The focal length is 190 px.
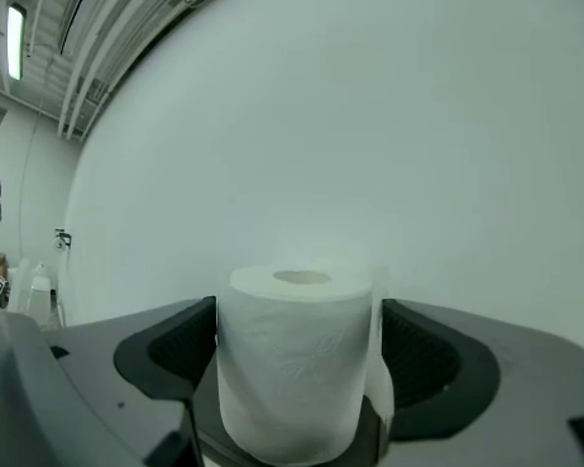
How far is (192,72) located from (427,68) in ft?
1.498

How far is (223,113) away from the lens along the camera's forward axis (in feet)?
0.745

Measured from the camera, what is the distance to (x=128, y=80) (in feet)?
2.883

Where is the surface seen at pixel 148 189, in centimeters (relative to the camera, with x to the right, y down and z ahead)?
(-27.0, -7.5, 30.0)

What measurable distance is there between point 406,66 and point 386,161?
111 mm

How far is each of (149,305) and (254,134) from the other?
0.994 feet

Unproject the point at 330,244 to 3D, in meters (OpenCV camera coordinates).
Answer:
(0.030, 0.009, 0.150)

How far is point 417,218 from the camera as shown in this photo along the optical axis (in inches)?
4.87

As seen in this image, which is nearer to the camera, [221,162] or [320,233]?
[320,233]

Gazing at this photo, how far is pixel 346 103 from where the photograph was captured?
15.2cm

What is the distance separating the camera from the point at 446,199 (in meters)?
0.115

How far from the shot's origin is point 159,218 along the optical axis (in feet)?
0.877

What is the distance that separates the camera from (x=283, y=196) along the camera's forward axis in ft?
0.564

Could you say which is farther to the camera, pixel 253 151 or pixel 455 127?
pixel 253 151

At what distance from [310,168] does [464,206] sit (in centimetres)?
12.8

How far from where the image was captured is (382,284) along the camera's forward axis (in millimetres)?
131

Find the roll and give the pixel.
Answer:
[290, 367]

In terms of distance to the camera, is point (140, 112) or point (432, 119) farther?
point (140, 112)
